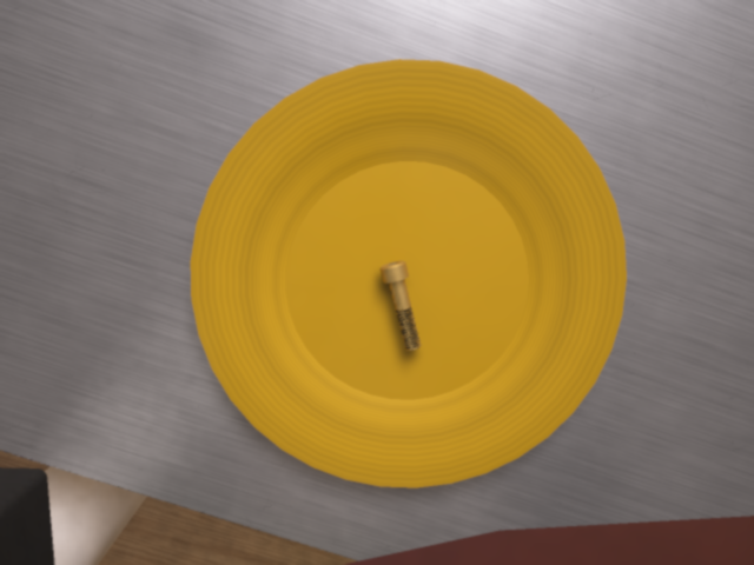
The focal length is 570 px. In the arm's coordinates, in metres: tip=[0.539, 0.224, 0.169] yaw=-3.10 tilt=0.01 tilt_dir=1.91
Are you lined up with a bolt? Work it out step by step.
Bolt: pixel (402, 301)
Going straight down, the gripper lands at: (392, 258)
Offset right in the image ≈ 0.006 m
Offset up in the image ≈ -0.024 m
Image right, in the arm's axes = (cos(yaw), sin(yaw)) = (cos(-3.10), sin(-3.10)) = (-0.999, -0.042)
Image up, in the arm's axes = (-sin(yaw), cos(yaw)) = (0.042, -0.999)
Move = offset right · image right + offset up · image up = 0.006 · (-0.999, -0.042) + (-0.024) · (0.042, -0.999) = (-0.007, 0.024) m
New position = tip + move = (0.539, 0.224) + (-0.007, 0.024) = (0.532, 0.248) m
Length of the move = √((-0.007)² + 0.024²) = 0.025 m
Lined up (within 0.02 m)? 0.025 ≥ 0.02, so no
